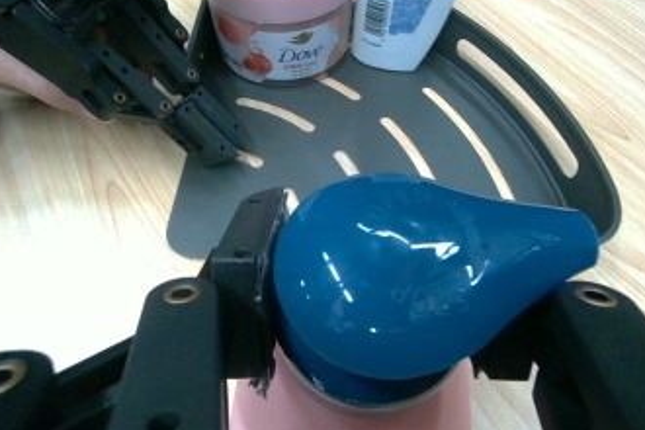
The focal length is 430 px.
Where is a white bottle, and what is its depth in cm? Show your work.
Position in the image: (401, 4)
Opposite edges: (354, 21), (444, 21)
Size in the image = 444 - 354 = 90 px
Physical size ≈ 5.5 cm
Distance = focal length * physical size / size in the image = 430 * 5.5 / 90 = 26.3 cm
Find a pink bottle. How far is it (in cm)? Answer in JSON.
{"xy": [415, 284], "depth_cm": 6.5}
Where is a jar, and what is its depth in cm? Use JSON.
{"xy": [284, 20], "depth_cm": 23.5}
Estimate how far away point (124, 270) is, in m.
0.221
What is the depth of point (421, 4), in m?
0.245
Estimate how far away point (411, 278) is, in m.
0.065
